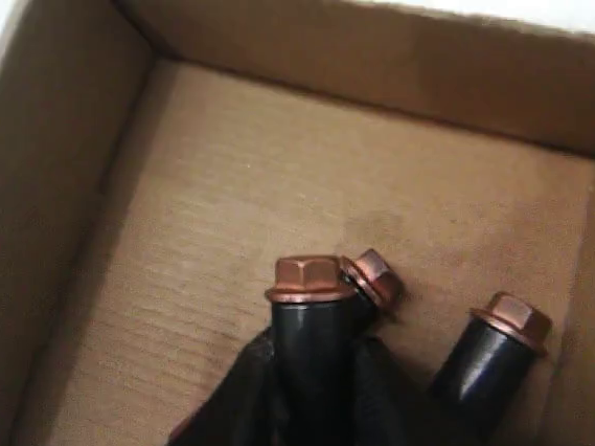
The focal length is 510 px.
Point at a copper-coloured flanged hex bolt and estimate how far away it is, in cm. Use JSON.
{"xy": [304, 277], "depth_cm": 11.0}
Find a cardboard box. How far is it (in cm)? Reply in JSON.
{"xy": [165, 147], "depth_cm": 17.3}
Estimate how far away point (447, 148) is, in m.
0.164
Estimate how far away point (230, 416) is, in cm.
8.7
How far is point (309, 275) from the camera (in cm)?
11.0
